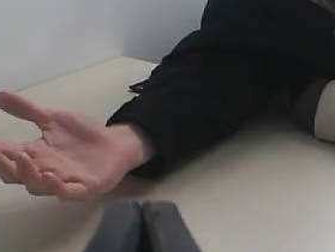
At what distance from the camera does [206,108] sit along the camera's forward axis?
28.04 inches

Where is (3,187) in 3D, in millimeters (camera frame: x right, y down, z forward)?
(-175, 66, 633)

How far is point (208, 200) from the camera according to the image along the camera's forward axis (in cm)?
63.4

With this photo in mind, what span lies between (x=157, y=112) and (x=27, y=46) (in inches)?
13.10

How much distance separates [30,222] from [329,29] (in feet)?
1.641

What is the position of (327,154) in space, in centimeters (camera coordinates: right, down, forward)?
(19.9, 3.5, 75.5)

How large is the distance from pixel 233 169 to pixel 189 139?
68 mm

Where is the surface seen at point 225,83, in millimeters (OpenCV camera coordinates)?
(74, -55, 763)

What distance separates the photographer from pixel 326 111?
2.566 feet

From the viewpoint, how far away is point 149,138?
637 mm

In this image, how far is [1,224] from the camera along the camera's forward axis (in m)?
0.568

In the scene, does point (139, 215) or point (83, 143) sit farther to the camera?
point (83, 143)

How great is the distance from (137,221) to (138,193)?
53.4 centimetres

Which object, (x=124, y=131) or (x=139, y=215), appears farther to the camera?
(x=124, y=131)

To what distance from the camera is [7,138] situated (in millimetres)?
750

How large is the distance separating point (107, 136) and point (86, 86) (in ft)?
1.233

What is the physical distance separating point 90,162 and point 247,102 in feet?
0.984

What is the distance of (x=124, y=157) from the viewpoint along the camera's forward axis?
58.6 cm

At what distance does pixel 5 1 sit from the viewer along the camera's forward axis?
83.1 cm

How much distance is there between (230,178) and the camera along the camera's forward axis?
683mm
